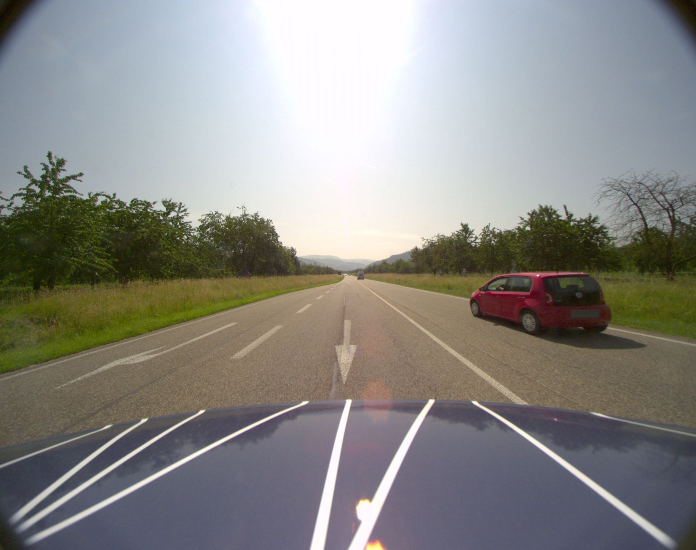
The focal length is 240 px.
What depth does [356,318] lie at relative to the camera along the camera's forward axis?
9.35 meters

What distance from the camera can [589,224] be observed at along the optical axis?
91.9 feet

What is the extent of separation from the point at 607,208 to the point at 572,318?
3096 cm

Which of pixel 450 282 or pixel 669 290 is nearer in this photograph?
pixel 669 290

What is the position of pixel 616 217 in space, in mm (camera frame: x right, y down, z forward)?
(25531, -5758, 23318)

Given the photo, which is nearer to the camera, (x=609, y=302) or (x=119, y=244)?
(x=609, y=302)

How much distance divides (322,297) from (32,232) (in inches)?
671

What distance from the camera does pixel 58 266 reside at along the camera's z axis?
13581 millimetres

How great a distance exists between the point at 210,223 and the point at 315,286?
18.4 m

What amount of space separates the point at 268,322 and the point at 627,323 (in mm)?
9144

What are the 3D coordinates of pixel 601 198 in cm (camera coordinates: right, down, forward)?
(2450, -773, 2379)

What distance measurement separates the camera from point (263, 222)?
36577 millimetres

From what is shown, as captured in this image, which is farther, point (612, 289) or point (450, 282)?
point (450, 282)

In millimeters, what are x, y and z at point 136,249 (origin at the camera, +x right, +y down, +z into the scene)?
(-18426, -2438, 21139)

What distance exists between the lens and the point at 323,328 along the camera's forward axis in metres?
7.78

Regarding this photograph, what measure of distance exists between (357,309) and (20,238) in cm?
1872

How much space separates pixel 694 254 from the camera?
25956 millimetres

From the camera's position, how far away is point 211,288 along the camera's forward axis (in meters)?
17.4

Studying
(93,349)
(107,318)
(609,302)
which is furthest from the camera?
(107,318)

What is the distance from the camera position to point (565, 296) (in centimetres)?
529

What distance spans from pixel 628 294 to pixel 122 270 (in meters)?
26.8

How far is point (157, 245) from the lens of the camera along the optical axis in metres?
19.8

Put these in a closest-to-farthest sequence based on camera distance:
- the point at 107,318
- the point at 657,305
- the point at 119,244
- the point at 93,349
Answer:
the point at 657,305, the point at 93,349, the point at 107,318, the point at 119,244
